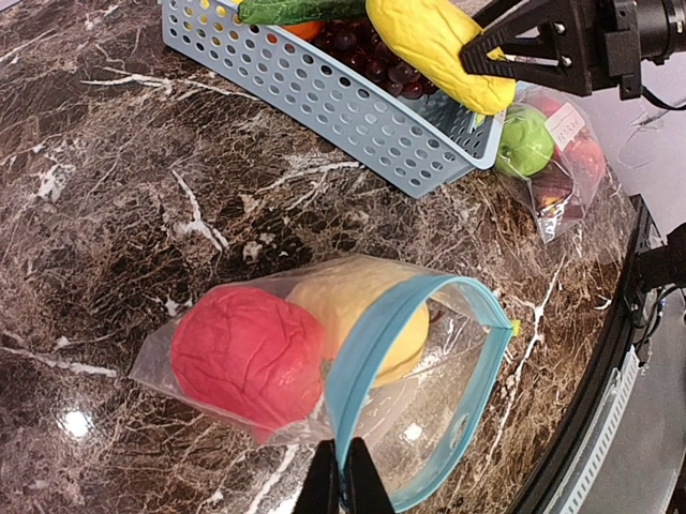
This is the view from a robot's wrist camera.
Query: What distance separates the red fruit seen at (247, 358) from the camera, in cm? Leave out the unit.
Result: 13.6
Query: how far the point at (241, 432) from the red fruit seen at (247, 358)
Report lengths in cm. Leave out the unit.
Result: 11.0
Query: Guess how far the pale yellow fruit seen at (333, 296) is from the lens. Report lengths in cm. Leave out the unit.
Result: 18.1
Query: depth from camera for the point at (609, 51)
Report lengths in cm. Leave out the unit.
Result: 13.2
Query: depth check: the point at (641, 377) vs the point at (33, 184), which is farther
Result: point at (641, 377)
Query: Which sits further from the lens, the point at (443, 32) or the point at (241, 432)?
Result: point at (241, 432)
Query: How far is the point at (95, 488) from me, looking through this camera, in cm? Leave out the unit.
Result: 16.7
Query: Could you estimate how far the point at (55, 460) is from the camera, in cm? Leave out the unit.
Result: 16.1
